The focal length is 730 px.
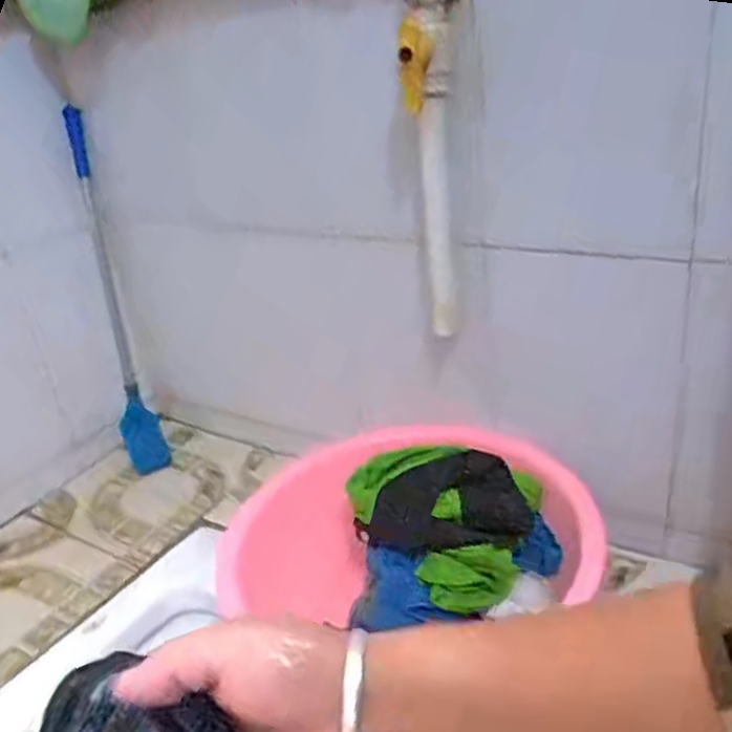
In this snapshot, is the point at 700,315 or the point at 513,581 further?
the point at 700,315

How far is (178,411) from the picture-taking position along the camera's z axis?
1206mm

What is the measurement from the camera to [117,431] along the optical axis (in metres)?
1.146

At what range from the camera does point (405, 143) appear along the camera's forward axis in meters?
0.734

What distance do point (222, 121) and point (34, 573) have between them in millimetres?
647

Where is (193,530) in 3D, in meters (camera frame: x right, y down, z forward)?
(-0.232, 0.221, 0.978)

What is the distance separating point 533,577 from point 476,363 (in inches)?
14.24

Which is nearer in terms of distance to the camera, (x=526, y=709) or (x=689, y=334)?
(x=526, y=709)

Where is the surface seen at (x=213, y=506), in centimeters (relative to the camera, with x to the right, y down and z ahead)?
(-22.0, 20.2, 105.0)

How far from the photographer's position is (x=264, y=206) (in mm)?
1037

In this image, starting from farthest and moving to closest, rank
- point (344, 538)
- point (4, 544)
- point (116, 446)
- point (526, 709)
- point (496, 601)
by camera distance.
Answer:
1. point (116, 446)
2. point (4, 544)
3. point (344, 538)
4. point (496, 601)
5. point (526, 709)

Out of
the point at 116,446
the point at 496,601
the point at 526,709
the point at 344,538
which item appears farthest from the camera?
the point at 116,446

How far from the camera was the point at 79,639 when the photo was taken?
0.825m

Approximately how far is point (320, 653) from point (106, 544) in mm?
763

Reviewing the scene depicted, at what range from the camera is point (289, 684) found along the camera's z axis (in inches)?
11.16

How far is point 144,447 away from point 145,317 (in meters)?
0.205

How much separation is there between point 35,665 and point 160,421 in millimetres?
468

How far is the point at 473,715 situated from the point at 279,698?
7.6 cm

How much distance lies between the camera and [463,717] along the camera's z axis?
0.283m

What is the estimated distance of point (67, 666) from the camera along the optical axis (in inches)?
31.40

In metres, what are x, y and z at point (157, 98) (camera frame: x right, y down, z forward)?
(-0.295, -0.380, 1.031)

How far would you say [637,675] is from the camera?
0.270 metres

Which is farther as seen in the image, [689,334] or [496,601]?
[689,334]
